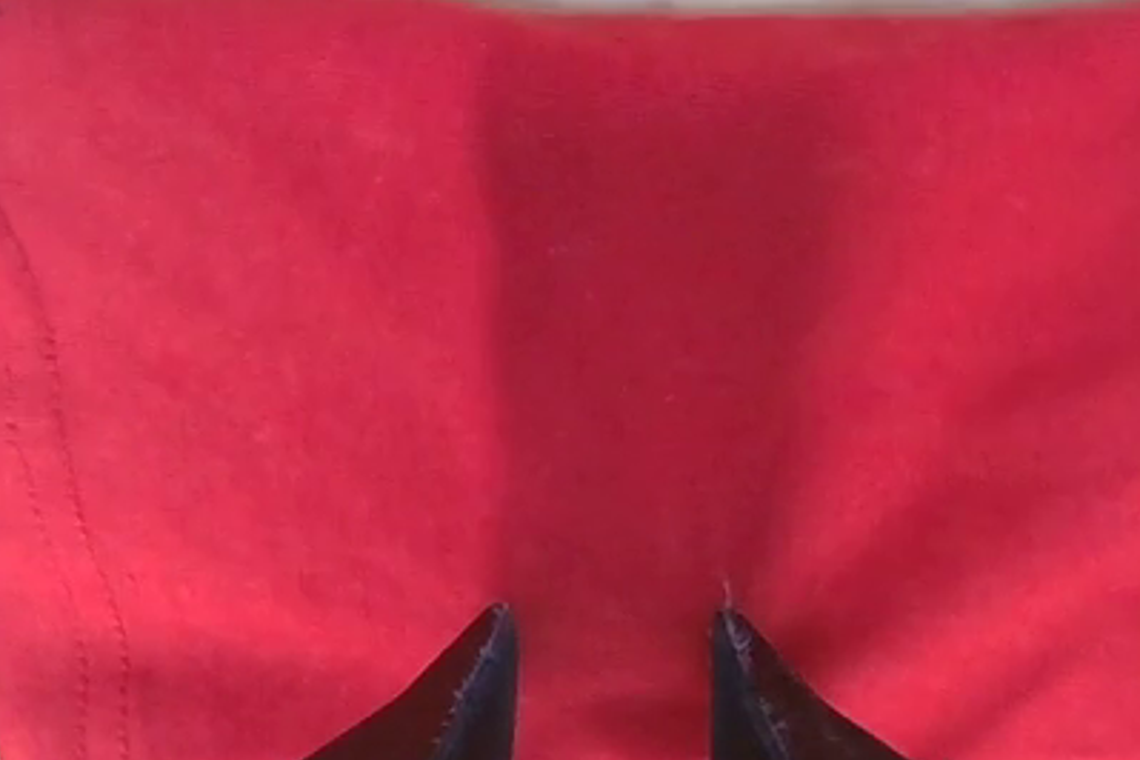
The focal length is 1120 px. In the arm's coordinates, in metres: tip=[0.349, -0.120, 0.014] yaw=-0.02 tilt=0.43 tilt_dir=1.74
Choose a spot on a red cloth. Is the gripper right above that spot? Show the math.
Red cloth: pixel (1052, 358)
Going straight down, the gripper lands at: (612, 642)
Error right in the picture ≈ 0.051 m
Error up in the picture ≈ 0.042 m
Picture right, in the arm's axes = (cos(yaw), sin(yaw)) = (cos(-0.02), sin(-0.02)) = (1.000, -0.020)
Picture up, in the arm's axes = (-sin(yaw), cos(yaw)) = (0.020, 1.000)
Move = error right × picture right + error up × picture up = 0.051 × (1.000, -0.020) + 0.042 × (0.020, 1.000) = (0.052, 0.041) m
Target = tip + move = (0.349, -0.120) + (0.052, 0.041) = (0.401, -0.079) m
Length of the move = √(0.052² + 0.041²) = 0.066 m
Lined up (within 0.02 m)? 0.066 ≥ 0.02, so no
